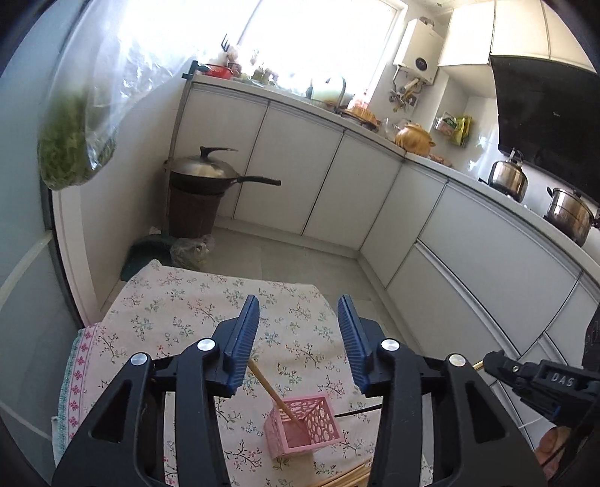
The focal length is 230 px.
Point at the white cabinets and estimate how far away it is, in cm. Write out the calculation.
Pixel: (300, 180)
Edges: (249, 160), (322, 183)
Size in pixels = √((322 − 249)² + (183 − 160)²) = 77 px
Real size ≈ 39.2 cm
Distance = focal length × real size / size in pixels = 230 × 39.2 / 77 = 117.1 cm
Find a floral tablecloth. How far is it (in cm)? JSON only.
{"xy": [180, 311], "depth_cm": 39.7}
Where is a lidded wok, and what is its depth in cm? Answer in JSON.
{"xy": [210, 172], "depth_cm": 79.3}
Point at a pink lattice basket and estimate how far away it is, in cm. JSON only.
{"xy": [305, 431], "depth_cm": 27.5}
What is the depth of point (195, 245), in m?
0.744
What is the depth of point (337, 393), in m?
0.365
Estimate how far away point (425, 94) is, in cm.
135.0
